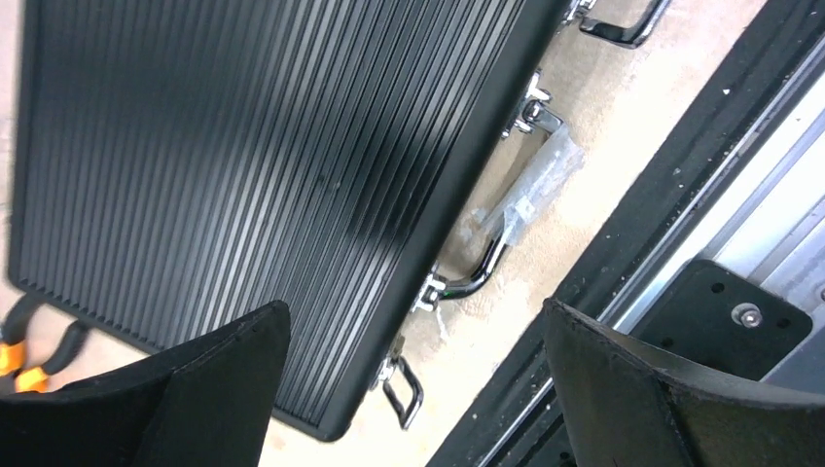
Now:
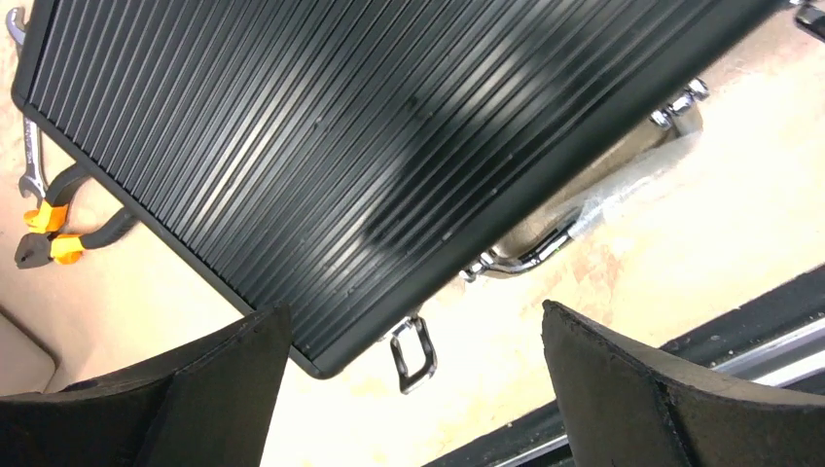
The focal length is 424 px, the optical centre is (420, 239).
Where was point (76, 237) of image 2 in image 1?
[37, 367]
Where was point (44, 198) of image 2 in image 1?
[2, 341]
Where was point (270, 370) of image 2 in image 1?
on the gripper
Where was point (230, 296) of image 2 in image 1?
hidden
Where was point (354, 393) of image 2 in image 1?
hidden
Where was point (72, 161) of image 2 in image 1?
[18, 299]
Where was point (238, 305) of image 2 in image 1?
hidden
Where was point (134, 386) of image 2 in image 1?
on the gripper
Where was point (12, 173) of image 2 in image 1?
out of view
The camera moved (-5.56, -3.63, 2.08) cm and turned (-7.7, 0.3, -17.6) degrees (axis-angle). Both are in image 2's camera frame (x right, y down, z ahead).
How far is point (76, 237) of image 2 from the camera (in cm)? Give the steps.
In image 1: (37, 367)
Lens distortion: small
Without the rotation = (37, 367) rotated by (7.7, -0.3, 17.6) degrees = (26, 189)
Shift in x = 26 - 76 = -50 px
Pixels from centre = 26 - 420 = -394 px
Depth = (focal length × move right - pixels from centre × move ahead) / shift = (424 × (-5.56) - (-394) × 2.08) / (-50) = (-2357.44 - (-819.52)) / (-50) = -1537.92 / (-50) = 30.8 cm
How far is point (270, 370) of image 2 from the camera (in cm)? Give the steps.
In image 1: it moves with the camera, so can't triangulate
Depth by eye ≈ 12.6 cm
